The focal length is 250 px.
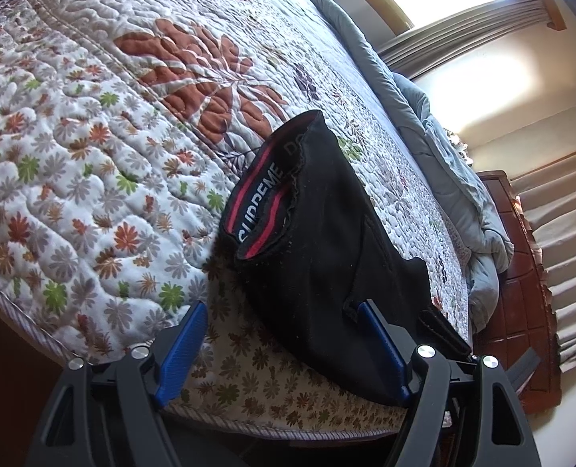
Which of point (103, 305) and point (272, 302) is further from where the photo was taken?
point (272, 302)

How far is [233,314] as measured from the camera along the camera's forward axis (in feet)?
0.378

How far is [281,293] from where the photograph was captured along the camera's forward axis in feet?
0.359

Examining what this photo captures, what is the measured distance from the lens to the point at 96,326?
0.219 feet

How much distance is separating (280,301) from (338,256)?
0.070 metres

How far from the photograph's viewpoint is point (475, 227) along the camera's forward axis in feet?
2.584

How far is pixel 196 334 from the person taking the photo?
8.8 centimetres

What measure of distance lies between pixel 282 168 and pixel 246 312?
0.280 ft

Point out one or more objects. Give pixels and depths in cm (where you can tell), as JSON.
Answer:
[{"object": "floral quilted bed", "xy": [82, 134], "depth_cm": 7.6}, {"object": "red-brown wooden headboard", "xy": [522, 254]}]

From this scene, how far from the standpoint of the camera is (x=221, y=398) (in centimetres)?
9.4

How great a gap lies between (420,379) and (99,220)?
13.4 centimetres

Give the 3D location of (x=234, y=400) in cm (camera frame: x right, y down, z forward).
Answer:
(-2.6, 8.3, 9.9)

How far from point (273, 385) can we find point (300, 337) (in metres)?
0.035

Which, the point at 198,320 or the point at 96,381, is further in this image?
the point at 198,320

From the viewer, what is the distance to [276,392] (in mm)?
116

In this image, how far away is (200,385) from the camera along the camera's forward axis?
90 millimetres

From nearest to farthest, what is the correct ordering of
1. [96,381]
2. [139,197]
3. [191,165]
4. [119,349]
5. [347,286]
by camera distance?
1. [96,381]
2. [119,349]
3. [139,197]
4. [191,165]
5. [347,286]

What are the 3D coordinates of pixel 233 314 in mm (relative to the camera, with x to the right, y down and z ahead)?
(-27, 40, 115)
